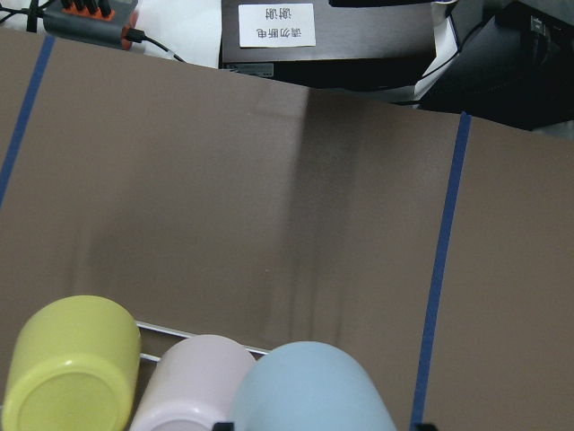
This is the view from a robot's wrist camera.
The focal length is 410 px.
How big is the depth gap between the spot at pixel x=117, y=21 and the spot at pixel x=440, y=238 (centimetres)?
I'd say 9.9 cm.
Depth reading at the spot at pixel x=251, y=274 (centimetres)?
Roughly 36.6 cm.
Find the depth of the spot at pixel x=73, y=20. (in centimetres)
That's 47.2 cm.
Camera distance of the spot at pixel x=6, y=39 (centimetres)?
Roughly 39.2 cm from the viewpoint.
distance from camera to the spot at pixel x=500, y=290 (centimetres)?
It's roughly 37.1 cm from the lens.
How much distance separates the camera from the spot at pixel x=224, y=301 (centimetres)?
It's roughly 36.2 cm from the lens.
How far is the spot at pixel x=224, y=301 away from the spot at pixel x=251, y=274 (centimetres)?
The distance is about 3.3 cm.
